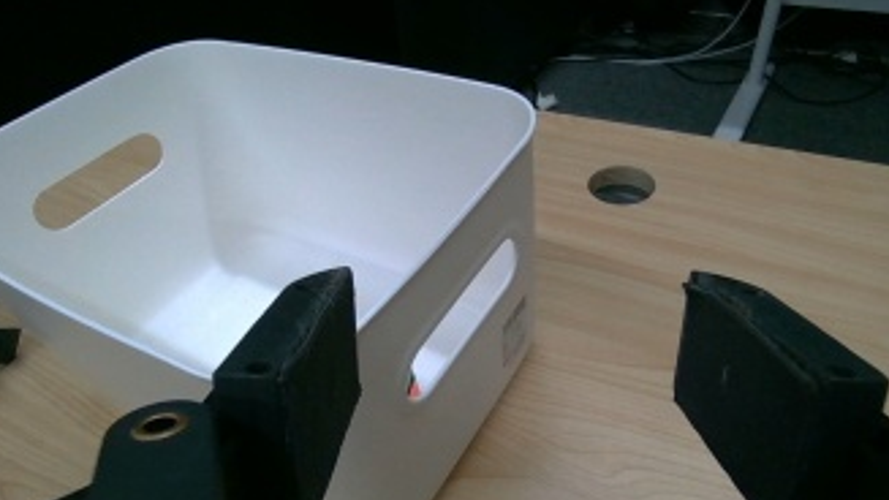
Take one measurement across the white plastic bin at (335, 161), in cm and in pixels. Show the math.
Actual size ≈ 28.2 cm
Edges: (75, 92), (510, 374)
Size in pixels = √((510 - 75)² + (374 - 92)²) = 518 px
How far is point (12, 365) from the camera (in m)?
0.390
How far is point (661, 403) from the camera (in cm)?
31.4
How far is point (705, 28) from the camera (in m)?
1.951
